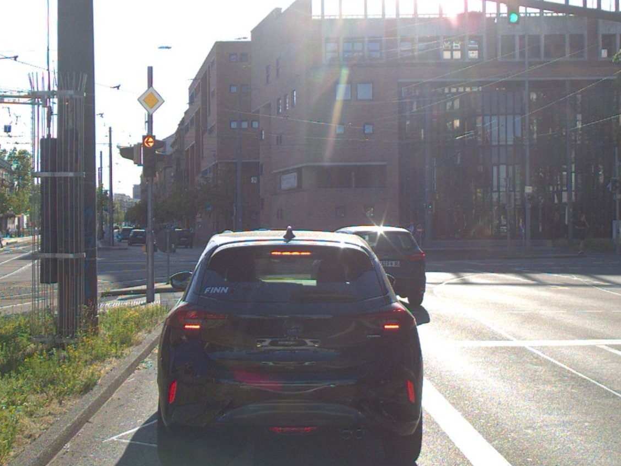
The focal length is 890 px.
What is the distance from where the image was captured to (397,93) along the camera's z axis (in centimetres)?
7466

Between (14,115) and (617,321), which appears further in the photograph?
(14,115)

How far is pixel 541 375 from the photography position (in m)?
9.19

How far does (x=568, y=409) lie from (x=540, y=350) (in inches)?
135

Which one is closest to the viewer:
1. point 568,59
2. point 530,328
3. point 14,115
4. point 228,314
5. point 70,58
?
point 228,314

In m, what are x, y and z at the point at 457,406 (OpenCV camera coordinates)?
(1.25, 1.40, 7.59)

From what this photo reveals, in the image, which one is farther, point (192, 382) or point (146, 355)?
point (146, 355)

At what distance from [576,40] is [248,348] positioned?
255ft

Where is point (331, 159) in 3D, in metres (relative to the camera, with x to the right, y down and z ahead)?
(1.77, -5.85, 74.71)

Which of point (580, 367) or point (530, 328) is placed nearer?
point (580, 367)

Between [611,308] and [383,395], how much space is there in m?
12.9

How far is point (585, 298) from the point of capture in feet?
62.5

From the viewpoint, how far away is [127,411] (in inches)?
288

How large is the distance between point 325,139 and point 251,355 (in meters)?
70.0

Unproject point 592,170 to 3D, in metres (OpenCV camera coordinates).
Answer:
(22.57, -4.79, 71.47)

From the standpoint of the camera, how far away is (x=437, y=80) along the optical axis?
245 feet

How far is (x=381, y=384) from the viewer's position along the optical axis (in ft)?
17.3

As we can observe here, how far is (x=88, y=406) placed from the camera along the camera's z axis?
23.1ft

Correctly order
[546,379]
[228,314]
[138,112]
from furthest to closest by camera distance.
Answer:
[138,112]
[546,379]
[228,314]

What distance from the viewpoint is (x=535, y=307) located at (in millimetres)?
16851

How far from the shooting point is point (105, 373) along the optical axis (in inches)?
314

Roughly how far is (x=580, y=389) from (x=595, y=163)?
6688 centimetres

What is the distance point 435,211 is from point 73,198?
5813 centimetres
